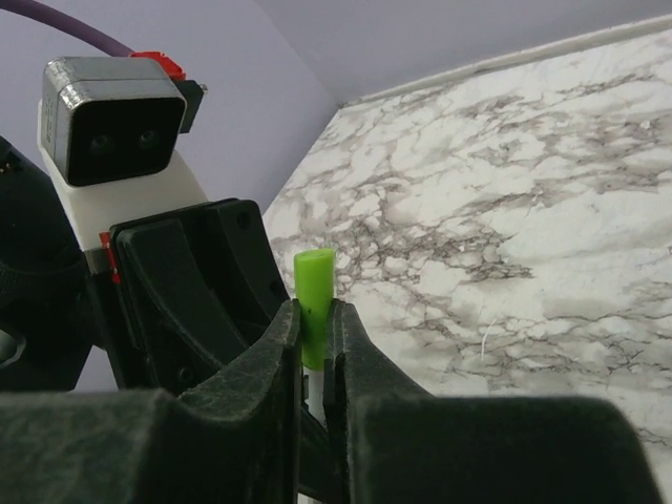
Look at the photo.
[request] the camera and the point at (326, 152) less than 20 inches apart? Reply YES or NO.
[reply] NO.
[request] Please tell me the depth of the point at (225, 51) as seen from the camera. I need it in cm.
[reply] 82 centimetres.
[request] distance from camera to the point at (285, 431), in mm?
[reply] 84 millimetres.
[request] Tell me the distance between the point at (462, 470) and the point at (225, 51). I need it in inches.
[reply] 35 inches.
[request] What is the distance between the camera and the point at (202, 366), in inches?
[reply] 7 inches.
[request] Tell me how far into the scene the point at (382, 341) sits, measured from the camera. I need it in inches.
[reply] 18 inches.
